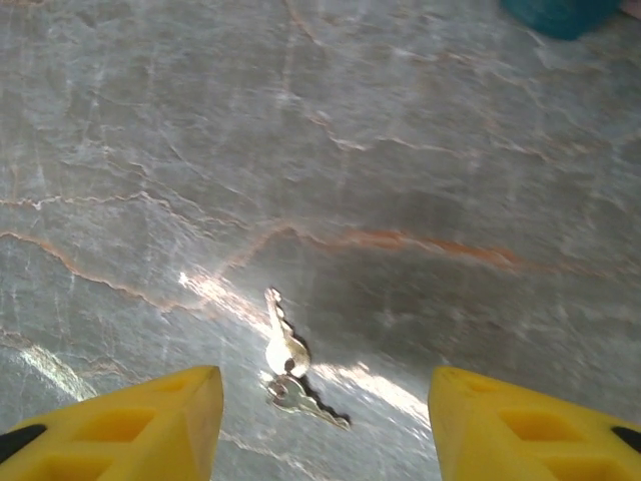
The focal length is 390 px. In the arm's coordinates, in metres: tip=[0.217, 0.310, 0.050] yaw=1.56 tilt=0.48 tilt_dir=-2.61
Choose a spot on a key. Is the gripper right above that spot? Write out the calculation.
Key: pixel (287, 351)
Spot straight below the gripper: (353, 340)
Offset right in the picture ~ -0.022 m
Offset up in the picture ~ -0.006 m
Picture right, in the arm's axes = (cos(yaw), sin(yaw)) = (cos(1.56), sin(1.56)) = (0.011, 1.000)
Picture up, in the arm's axes = (-sin(yaw), cos(yaw)) = (-1.000, 0.011)
Move = offset right * picture right + offset up * picture up = -0.022 * (0.011, 1.000) + (-0.006) * (-1.000, 0.011) = (0.006, -0.022) m
New position = tip + move = (0.217, 0.310) + (0.006, -0.022) = (0.223, 0.288) m
Length of the move = sqrt(0.006**2 + (-0.022)**2) = 0.023 m
Lined up (within 0.02 m)? 0.023 >= 0.02, so no
